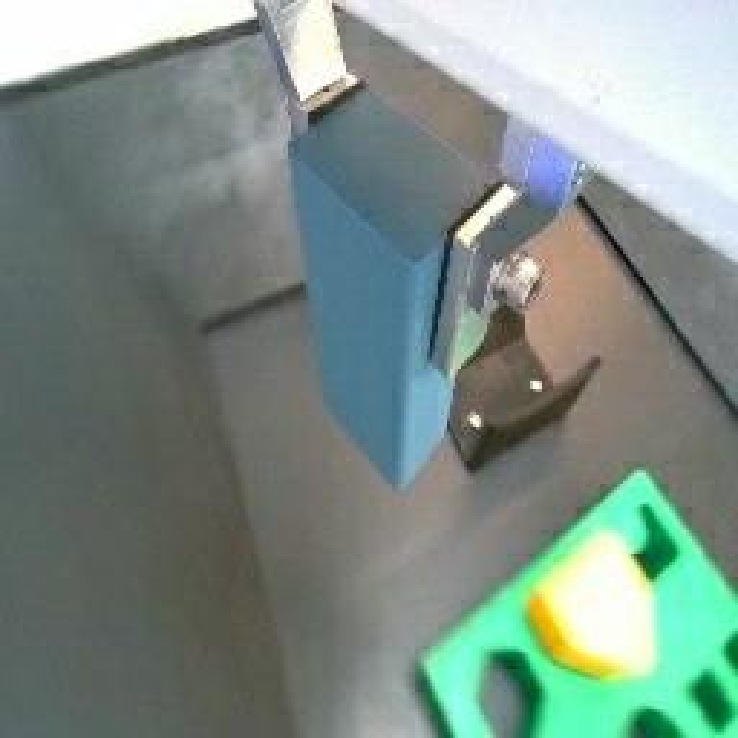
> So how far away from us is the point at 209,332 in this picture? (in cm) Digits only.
49.2
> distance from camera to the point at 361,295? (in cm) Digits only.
13.7
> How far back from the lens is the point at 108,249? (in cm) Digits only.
43.1
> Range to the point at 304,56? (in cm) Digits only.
12.9
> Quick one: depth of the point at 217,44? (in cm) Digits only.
45.8
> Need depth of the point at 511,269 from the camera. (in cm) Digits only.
10.9
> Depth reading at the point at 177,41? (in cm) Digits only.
45.5
